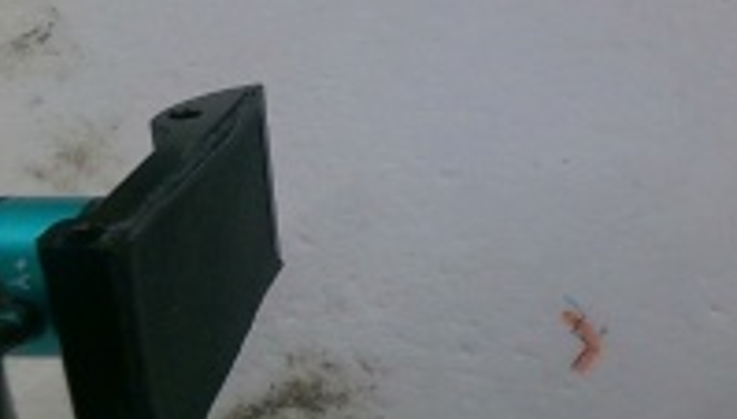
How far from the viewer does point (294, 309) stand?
0.490 feet

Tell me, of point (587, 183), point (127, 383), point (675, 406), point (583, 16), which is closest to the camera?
point (127, 383)

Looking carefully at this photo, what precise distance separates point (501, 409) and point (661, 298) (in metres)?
0.036

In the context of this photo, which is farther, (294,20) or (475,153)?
(294,20)

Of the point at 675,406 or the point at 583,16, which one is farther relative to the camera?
the point at 583,16

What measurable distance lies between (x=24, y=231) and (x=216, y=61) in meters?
0.106

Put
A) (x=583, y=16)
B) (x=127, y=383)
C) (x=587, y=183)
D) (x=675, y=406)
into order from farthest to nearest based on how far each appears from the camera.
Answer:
(x=583, y=16) > (x=587, y=183) > (x=675, y=406) > (x=127, y=383)

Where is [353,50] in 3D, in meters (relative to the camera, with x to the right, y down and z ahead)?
(-0.003, -0.036, 0.183)

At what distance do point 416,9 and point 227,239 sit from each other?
0.111 metres

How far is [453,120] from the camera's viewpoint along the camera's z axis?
170 millimetres

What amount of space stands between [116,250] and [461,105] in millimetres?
110

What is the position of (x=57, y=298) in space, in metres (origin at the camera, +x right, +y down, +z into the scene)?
(-0.027, 0.007, 0.076)

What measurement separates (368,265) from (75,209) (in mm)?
75

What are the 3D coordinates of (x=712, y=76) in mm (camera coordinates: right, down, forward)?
(78, -30, 171)

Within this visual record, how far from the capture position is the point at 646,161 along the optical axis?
160mm

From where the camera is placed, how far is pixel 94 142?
173 mm

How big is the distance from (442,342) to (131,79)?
9.1cm

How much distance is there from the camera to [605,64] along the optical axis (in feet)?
0.574

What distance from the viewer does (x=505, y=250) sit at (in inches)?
5.99

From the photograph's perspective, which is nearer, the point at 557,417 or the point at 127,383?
the point at 127,383

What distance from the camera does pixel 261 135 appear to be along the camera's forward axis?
0.104 m

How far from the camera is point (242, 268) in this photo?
3.93 inches

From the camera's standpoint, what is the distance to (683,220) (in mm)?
152
